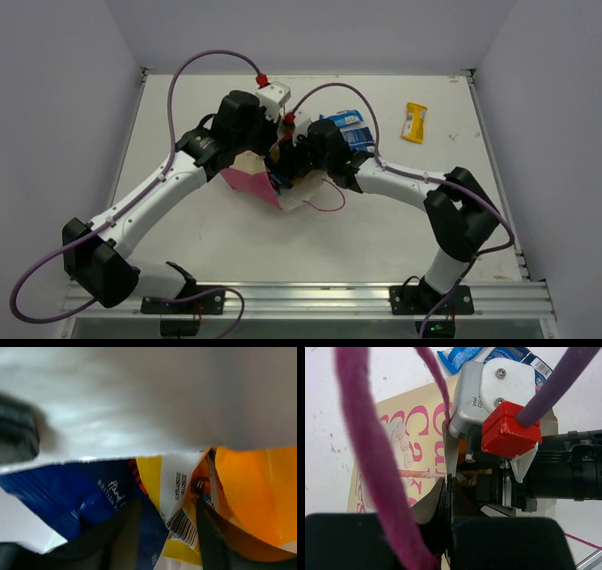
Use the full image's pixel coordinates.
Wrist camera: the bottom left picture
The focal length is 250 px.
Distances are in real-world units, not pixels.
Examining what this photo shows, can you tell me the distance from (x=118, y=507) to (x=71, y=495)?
0.030 m

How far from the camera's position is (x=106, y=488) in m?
0.136

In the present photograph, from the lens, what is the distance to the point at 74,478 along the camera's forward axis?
0.126 meters

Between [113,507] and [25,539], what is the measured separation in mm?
224

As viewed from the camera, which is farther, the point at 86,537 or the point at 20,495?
the point at 20,495

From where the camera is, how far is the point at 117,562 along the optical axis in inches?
3.22

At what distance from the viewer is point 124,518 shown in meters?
0.108

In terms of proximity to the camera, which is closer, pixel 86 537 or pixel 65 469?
pixel 86 537

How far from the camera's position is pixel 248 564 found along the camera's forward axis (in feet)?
0.150

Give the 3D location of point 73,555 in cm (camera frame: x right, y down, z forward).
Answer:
(-2.0, 2.6, 6.6)

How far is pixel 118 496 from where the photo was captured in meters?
0.143

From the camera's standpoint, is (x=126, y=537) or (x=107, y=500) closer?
(x=126, y=537)

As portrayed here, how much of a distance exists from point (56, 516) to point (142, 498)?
0.169ft

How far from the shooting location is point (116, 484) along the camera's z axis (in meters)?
0.141

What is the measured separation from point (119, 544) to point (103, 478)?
0.174 feet

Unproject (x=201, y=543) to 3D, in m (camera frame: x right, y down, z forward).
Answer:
(0.025, 0.040, 0.113)

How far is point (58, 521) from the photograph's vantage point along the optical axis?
0.420ft

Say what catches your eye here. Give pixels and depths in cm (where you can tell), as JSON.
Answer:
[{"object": "orange packet", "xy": [265, 496]}, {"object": "barcoded packet", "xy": [177, 508]}, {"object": "dark blue packet", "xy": [82, 496], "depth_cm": 12.8}]
